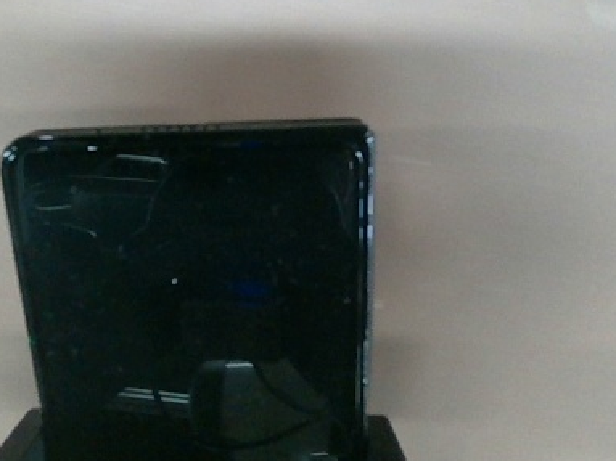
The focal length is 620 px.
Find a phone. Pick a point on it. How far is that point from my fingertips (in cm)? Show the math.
Where the fingertips would meet: pixel (214, 437), depth ≈ 16.4 cm
Phone: pixel (192, 257), depth ≈ 12.1 cm
Forward = object depth - fingertip depth = 12.1 - 16.4 = -4.3 cm
Right of the fingertips ≈ -0.1 cm
Down from the fingertips ≈ -5.1 cm
Distance = sqrt(forward^2 + right^2 + down^2) = sqrt((-4.3)^2 + (-0.1)^2 + (-5.1)^2) = 6.7 cm
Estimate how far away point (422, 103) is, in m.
0.163
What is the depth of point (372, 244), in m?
0.122
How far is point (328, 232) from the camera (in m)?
0.119
